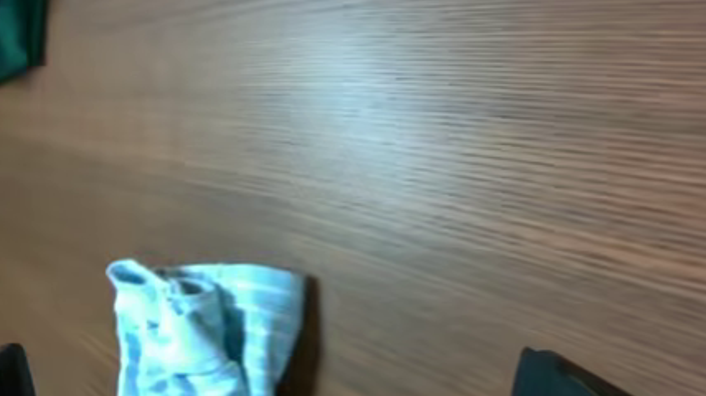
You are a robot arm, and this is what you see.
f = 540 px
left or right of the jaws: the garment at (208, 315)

Looks like left.

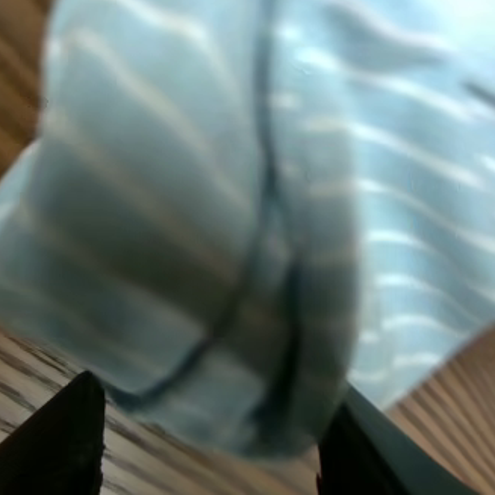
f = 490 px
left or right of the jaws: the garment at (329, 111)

Looks like right.

